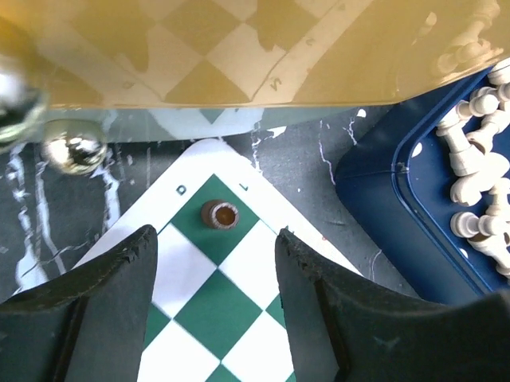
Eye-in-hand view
If the jaws kept going straight ahead, would they pass within 50 millimeters of the blue tray located at x=394, y=185?
Answer:
no
After going 10 millimeters forward, am I still short of the blue tray located at x=394, y=185?
Answer:
yes
